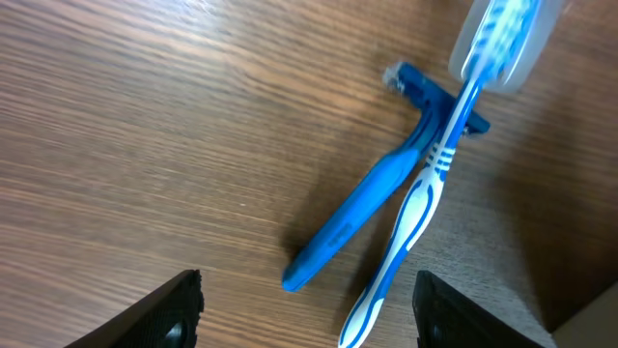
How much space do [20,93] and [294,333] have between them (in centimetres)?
17.3

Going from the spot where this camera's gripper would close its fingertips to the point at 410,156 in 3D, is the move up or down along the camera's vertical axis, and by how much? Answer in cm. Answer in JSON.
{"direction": "up", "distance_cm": 4.1}

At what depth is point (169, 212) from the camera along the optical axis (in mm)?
148

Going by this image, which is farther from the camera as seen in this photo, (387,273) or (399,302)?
(399,302)

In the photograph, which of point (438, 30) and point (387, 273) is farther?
point (387, 273)

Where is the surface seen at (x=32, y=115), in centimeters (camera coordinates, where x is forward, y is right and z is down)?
(13.1, -11.8, -2.5)

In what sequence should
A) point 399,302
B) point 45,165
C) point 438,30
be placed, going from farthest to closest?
point 399,302
point 45,165
point 438,30

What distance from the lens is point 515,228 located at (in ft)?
0.47

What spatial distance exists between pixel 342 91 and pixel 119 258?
140 millimetres

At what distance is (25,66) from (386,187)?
0.491 feet

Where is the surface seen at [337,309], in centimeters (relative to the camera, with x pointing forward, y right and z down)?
(16.9, 1.5, 7.3)

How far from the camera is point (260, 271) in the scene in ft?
0.53

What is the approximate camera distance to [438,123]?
0.11m

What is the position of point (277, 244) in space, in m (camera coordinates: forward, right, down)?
(0.153, -0.016, 0.034)

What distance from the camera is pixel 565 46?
112 millimetres

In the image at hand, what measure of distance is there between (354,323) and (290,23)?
0.14 meters

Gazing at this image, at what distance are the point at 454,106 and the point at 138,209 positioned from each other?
142mm

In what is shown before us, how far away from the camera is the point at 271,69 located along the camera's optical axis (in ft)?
0.39

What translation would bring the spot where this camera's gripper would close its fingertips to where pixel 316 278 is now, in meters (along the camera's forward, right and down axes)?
(0.065, 0.004, 0.020)

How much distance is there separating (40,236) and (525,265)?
9.57 inches

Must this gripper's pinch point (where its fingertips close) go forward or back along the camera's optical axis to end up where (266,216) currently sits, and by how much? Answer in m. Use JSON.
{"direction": "forward", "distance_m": 0.051}

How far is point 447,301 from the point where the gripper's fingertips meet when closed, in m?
0.04

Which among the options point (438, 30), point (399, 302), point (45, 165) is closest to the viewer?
point (438, 30)

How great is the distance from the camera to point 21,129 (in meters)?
0.13

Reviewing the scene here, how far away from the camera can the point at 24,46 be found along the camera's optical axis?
0.12 metres

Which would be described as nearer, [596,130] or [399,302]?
[596,130]

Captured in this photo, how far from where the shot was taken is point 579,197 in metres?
0.14
